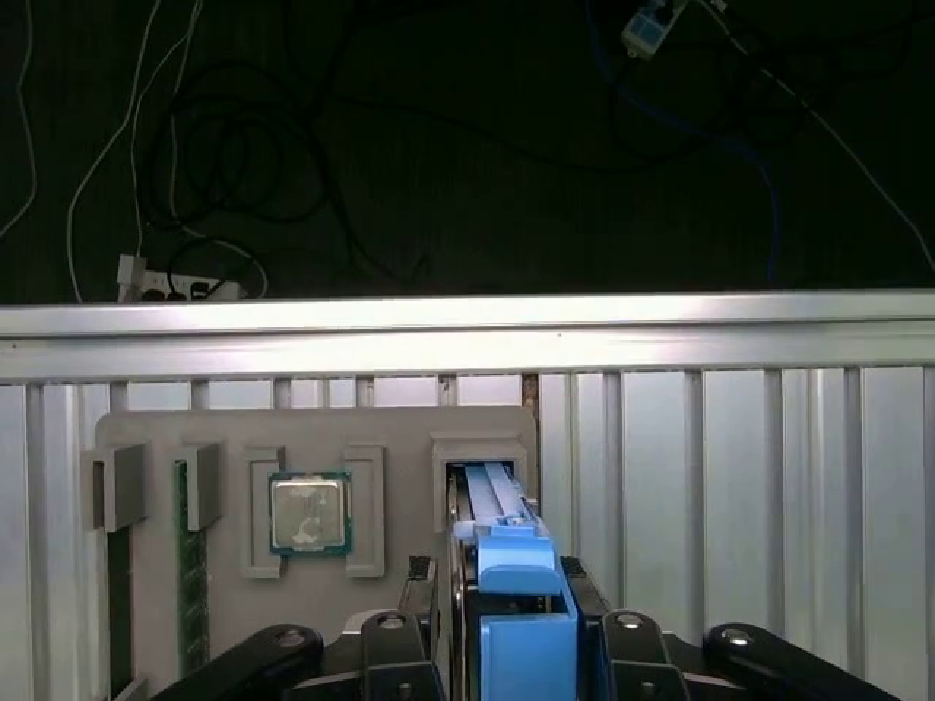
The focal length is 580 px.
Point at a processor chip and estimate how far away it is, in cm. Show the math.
Location: (310, 525)
Endpoints: (309, 475), (309, 554)
Apparent size = 554 - 475 = 79 px
True size: about 3.6 cm
Distance from the camera = focal length * true size / apparent size = 580 * 3.6 / 79 = 26.4 cm
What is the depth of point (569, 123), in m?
1.12
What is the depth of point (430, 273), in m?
1.12
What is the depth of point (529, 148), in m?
1.12
